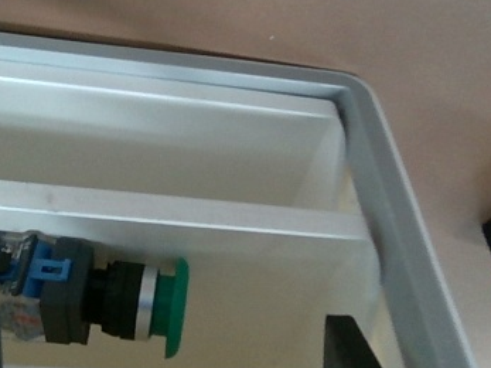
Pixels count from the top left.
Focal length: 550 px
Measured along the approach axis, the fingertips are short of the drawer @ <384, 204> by 5 centimeters.
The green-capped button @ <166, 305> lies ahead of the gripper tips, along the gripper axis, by 4 centimeters.
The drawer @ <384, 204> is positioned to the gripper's right.
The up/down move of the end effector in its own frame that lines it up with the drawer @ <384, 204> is 3 centimeters up.
